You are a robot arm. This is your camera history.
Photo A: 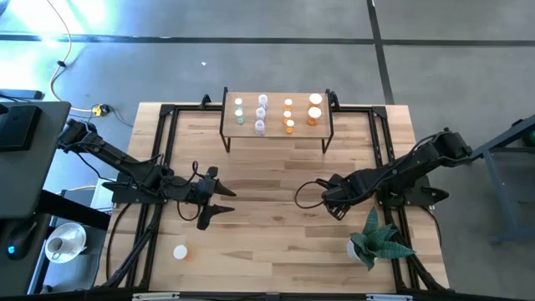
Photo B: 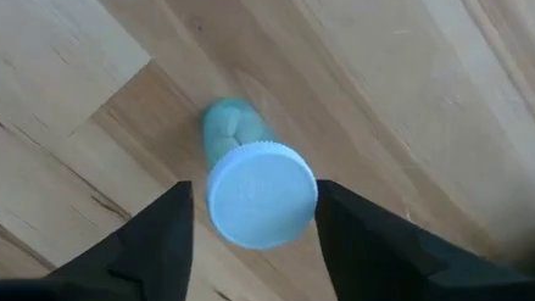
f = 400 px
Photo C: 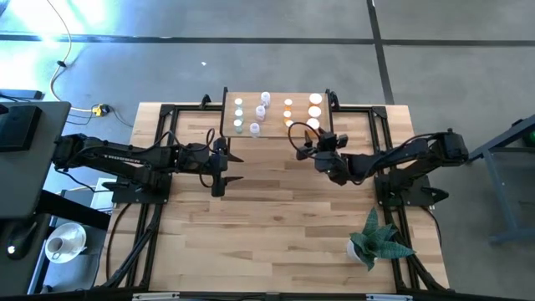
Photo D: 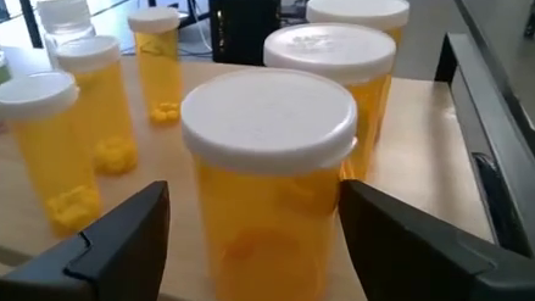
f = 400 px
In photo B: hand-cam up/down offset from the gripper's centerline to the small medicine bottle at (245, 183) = up: 0.013 m
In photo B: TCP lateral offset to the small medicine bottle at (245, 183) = left: 0.005 m
